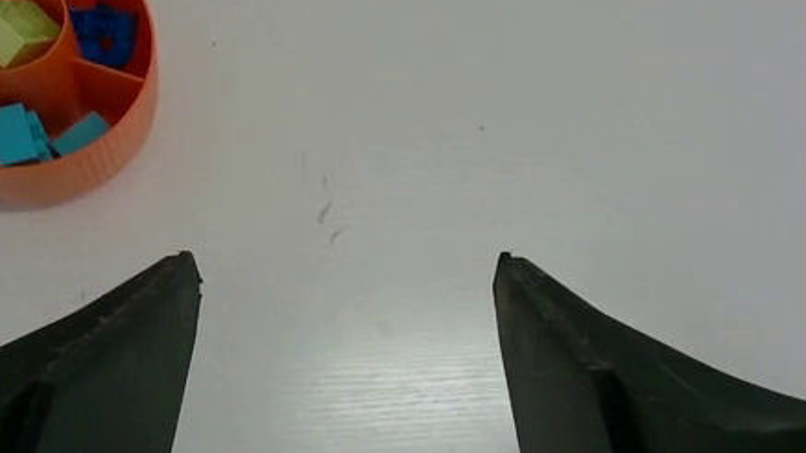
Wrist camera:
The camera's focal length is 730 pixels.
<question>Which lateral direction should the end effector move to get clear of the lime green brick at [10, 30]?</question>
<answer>right</answer>
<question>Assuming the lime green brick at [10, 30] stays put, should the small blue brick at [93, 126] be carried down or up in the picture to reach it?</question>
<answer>up</answer>
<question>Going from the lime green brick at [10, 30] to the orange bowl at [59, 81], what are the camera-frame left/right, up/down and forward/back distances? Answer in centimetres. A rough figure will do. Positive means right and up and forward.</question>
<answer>(1, -2, 3)</answer>
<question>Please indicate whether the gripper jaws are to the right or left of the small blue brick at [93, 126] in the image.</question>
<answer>right</answer>
